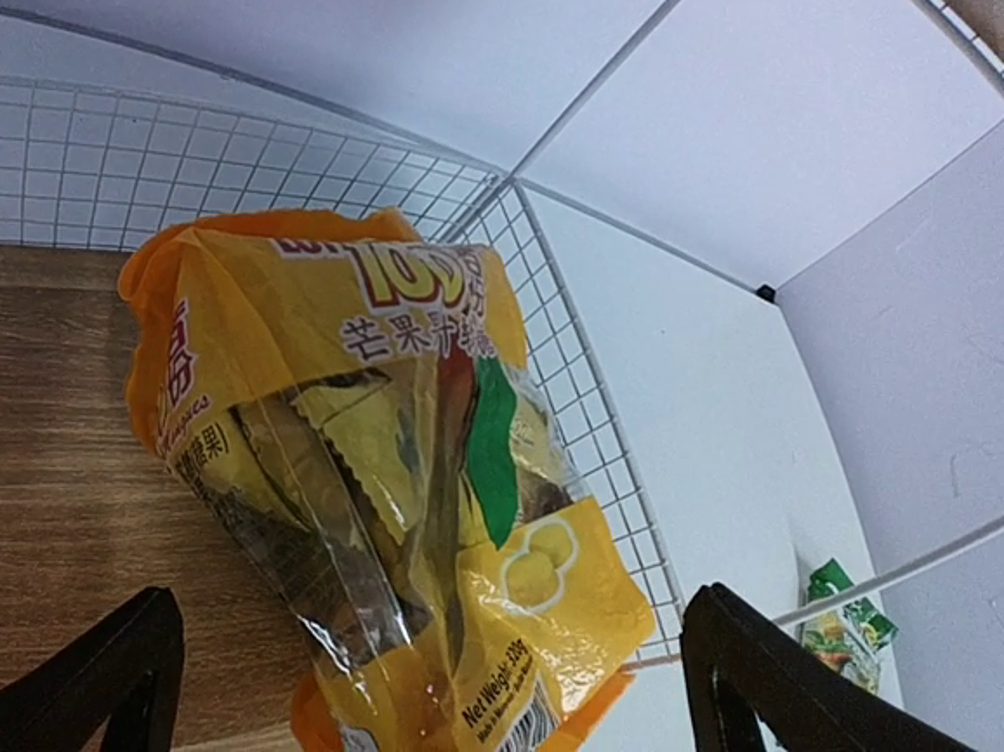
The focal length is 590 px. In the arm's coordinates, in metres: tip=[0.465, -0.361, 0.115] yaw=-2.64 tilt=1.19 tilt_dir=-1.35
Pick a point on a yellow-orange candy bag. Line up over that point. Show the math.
Yellow-orange candy bag: at (383, 492)
Where the gripper would land: (377, 640)
Error right in the image ≈ -0.004 m
Error up in the image ≈ 0.030 m
Image right, in the arm's axes = (cos(yaw), sin(yaw)) = (cos(-2.64), sin(-2.64)) = (-0.877, -0.481)
Image up, in the arm's axes = (-sin(yaw), cos(yaw)) = (0.481, -0.877)
Move = error right * image right + error up * image up = -0.004 * (-0.877, -0.481) + 0.030 * (0.481, -0.877) = (0.018, -0.024) m
Target = tip + move = (0.465, -0.361) + (0.018, -0.024) = (0.483, -0.385) m
Distance to move = sqrt(0.018^2 + (-0.024)^2) = 0.030 m
Lined up to begin with (within 0.02 m)? 0.030 >= 0.02, so no
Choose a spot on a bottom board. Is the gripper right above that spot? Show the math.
Bottom board: at (18, 441)
Where the gripper would land: (377, 640)
Error right in the image ≈ -0.086 m
Error up in the image ≈ 0.047 m
Image right, in the arm's axes = (cos(yaw), sin(yaw)) = (cos(-2.64), sin(-2.64)) = (-0.877, -0.481)
Image up, in the arm's axes = (-sin(yaw), cos(yaw)) = (0.481, -0.877)
Move = error right * image right + error up * image up = -0.086 * (-0.877, -0.481) + 0.047 * (0.481, -0.877) = (0.098, 0.000) m
Target = tip + move = (0.465, -0.361) + (0.098, 0.000) = (0.563, -0.361) m
Distance to move = sqrt(0.098^2 + 0.000^2) = 0.098 m
Lined up (within 0.02 m)? 0.098 >= 0.02, so no
